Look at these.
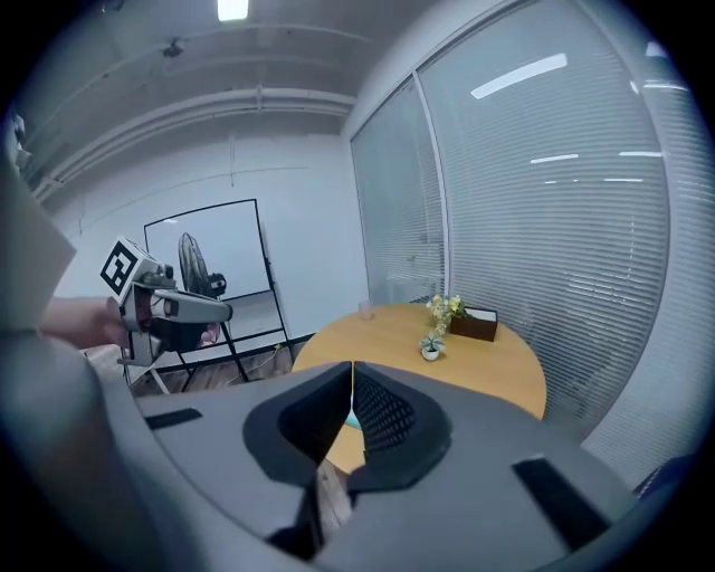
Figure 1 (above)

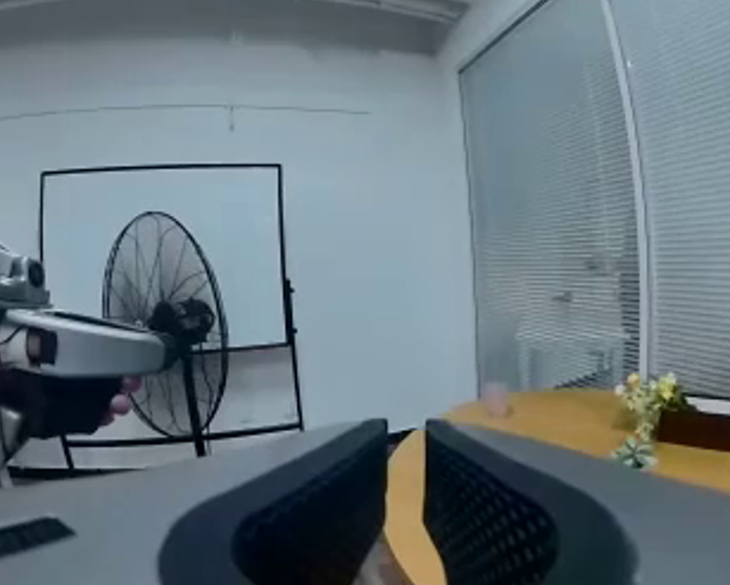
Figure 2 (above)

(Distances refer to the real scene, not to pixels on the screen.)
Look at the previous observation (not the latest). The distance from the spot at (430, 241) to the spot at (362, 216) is 3.3 ft.
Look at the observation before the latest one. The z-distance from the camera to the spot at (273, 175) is 5.4 ft.
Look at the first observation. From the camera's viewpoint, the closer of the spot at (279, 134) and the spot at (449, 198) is the spot at (449, 198).
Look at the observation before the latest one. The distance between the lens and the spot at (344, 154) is 6.0 ft.
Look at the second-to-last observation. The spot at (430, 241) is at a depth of 3.7 ft.
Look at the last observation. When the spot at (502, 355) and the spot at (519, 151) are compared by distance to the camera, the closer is the spot at (519, 151).
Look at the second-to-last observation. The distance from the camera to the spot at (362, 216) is 6.2 ft.
